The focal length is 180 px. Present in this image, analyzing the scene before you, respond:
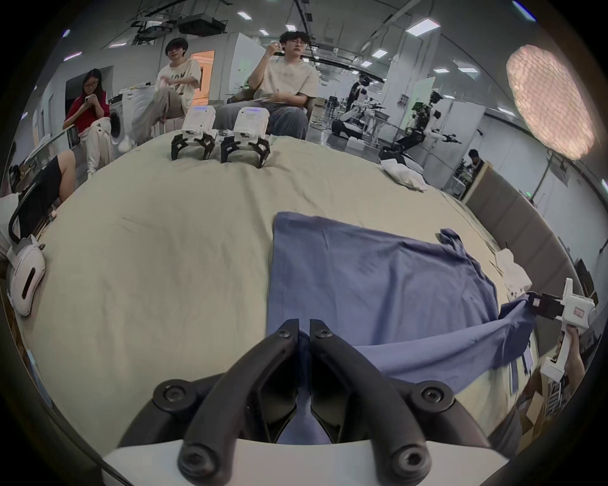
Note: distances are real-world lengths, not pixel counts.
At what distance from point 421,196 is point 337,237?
25.03 inches

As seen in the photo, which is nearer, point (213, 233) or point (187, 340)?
point (187, 340)

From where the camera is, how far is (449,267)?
14.57 inches

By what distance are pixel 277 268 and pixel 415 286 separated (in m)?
0.268

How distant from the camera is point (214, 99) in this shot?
4.447 meters

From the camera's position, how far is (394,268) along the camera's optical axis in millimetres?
322

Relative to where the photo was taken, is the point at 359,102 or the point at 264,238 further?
the point at 359,102

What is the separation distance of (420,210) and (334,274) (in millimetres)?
521

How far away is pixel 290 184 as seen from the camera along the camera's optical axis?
18.22 inches

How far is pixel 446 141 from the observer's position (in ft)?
5.659

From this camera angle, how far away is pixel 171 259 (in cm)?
23.6

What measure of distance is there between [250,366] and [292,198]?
0.388 meters

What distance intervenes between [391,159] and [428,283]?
0.680 metres

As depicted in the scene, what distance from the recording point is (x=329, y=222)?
1.193 feet

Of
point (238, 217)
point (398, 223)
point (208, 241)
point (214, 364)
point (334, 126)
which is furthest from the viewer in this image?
point (334, 126)

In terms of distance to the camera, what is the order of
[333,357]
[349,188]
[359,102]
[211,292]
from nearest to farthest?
[333,357] < [211,292] < [349,188] < [359,102]

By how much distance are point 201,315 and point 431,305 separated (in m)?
0.390

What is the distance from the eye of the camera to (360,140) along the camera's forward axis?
2963mm

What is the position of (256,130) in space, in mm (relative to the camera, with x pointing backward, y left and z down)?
(-486, 150, -360)

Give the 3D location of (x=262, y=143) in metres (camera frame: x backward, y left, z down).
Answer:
(-0.508, 0.133, -0.321)

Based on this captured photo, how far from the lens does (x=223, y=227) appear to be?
1.013 feet

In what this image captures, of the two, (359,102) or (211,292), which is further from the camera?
(359,102)

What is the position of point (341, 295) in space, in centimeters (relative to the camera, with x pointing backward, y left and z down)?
(-26.1, -5.6, 7.9)
